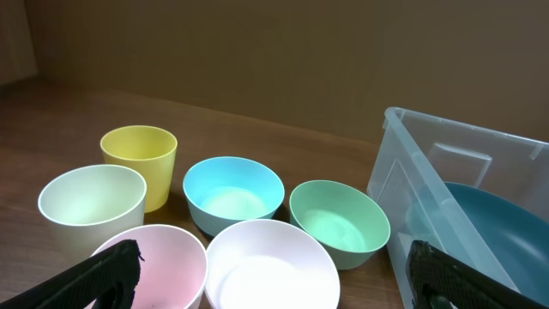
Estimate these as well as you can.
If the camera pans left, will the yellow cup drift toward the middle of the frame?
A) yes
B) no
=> A
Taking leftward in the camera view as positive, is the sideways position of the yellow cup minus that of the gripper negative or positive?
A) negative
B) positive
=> B
